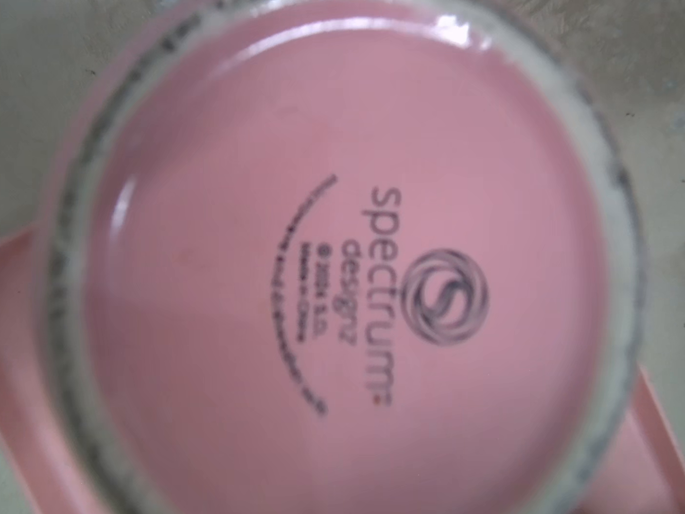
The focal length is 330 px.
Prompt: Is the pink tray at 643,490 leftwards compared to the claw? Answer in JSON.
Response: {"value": false}

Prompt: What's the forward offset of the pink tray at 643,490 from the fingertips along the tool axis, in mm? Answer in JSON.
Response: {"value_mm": 31}

